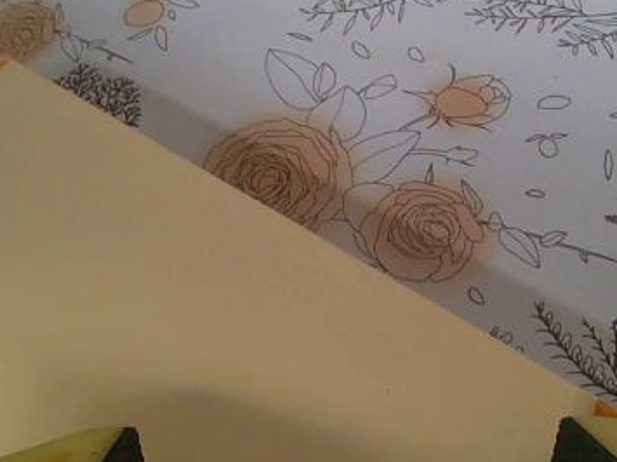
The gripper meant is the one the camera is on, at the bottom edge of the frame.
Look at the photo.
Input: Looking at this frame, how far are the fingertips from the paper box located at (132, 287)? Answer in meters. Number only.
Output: 0.045
